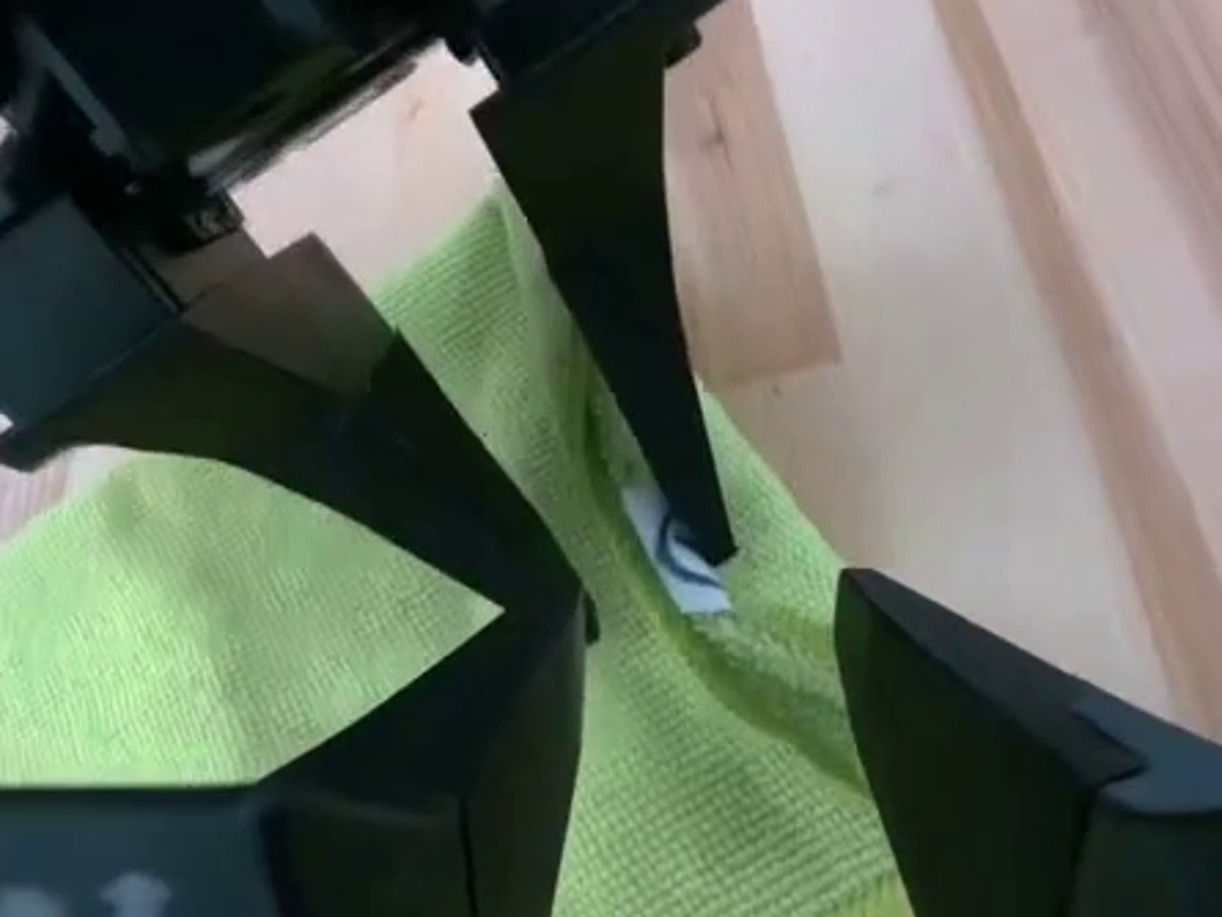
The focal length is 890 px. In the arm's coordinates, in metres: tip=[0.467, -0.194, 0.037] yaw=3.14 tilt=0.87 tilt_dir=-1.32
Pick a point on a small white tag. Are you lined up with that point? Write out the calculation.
Small white tag: at (676, 550)
Where the gripper would land if lowered straight down: (745, 669)
Error right in the picture: about -0.009 m
Error up in the picture: about 0.019 m
Picture right, in the arm's axes = (cos(yaw), sin(yaw)) = (cos(3.14), sin(3.14)) = (-1.000, 0.002)
Picture up, in the arm's axes = (-sin(yaw), cos(yaw)) = (-0.002, -1.000)
Move = error right * picture right + error up * picture up = -0.009 * (-1.000, 0.002) + 0.019 * (-0.002, -1.000) = (0.009, -0.019) m
Target = tip + move = (0.467, -0.194) + (0.009, -0.019) = (0.476, -0.213) m
Distance to move = sqrt(0.009^2 + (-0.019)^2) = 0.021 m
Lined up (within 0.02 m)? 0.021 >= 0.02, so no
